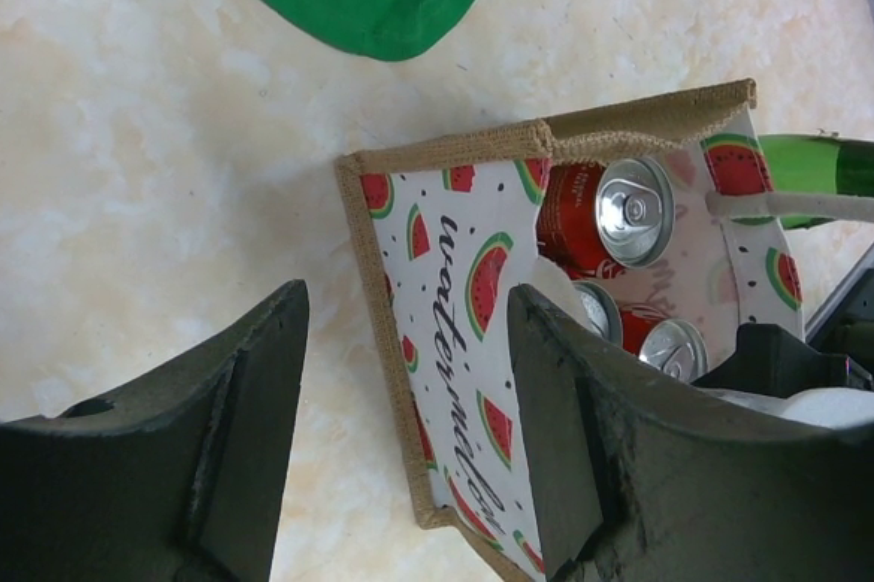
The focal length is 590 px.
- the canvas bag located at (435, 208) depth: 25.4 cm
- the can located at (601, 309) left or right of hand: right
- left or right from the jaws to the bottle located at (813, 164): right
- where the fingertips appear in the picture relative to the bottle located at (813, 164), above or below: below
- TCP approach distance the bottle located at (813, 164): 18.1 cm
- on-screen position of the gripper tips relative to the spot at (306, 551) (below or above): above
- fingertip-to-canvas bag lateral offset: 1.1 cm right
